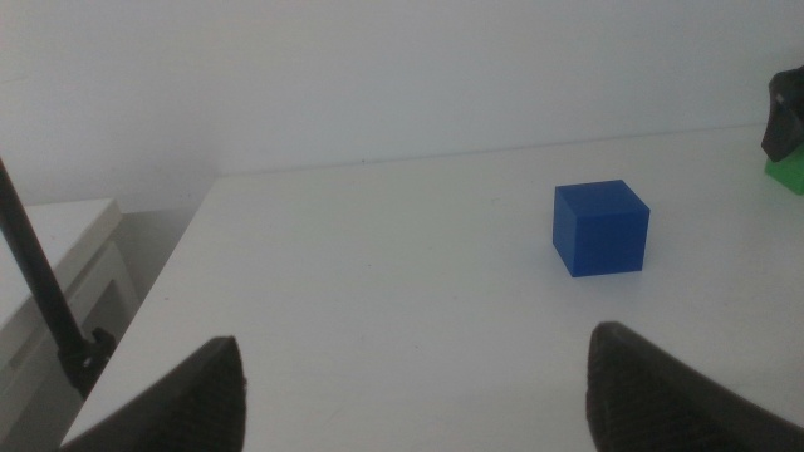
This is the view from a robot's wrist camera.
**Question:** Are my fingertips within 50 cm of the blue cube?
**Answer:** Yes.

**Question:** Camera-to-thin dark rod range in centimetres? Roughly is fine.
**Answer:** 40

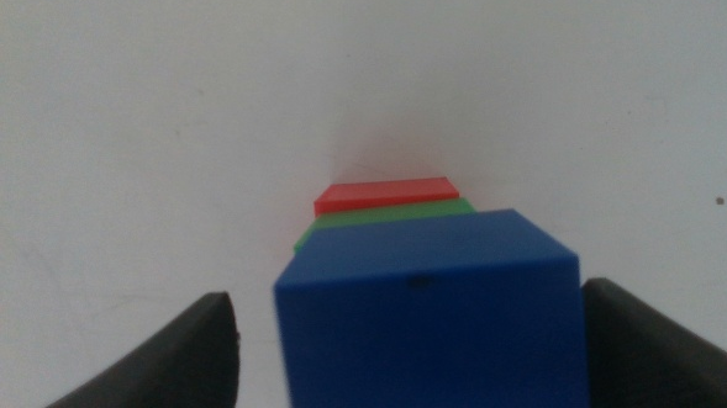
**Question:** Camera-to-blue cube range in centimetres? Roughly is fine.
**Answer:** 11

